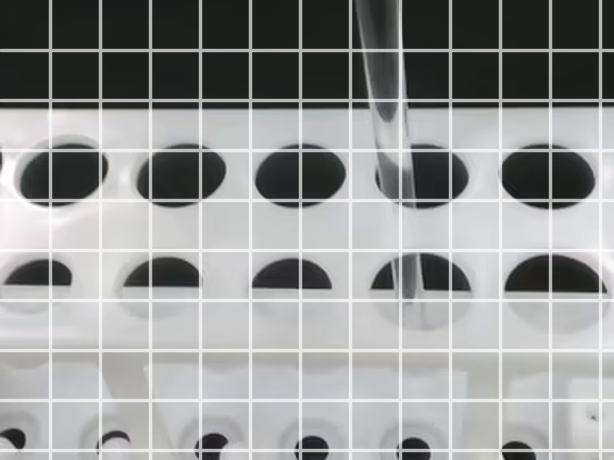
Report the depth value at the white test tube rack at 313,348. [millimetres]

It's about 216 millimetres away.

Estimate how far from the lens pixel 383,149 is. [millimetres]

Its depth is about 225 millimetres.

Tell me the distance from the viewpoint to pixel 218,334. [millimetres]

Approximately 220 millimetres.

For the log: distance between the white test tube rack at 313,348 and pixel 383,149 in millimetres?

Straight line: 45 millimetres.

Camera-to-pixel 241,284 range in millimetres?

228 millimetres.

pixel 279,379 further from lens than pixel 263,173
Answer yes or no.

Yes.

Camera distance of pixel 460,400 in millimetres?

It's roughly 300 millimetres from the lens.

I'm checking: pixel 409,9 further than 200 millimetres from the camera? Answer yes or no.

Yes.

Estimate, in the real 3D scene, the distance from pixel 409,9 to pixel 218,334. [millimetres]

Around 222 millimetres, point to point.

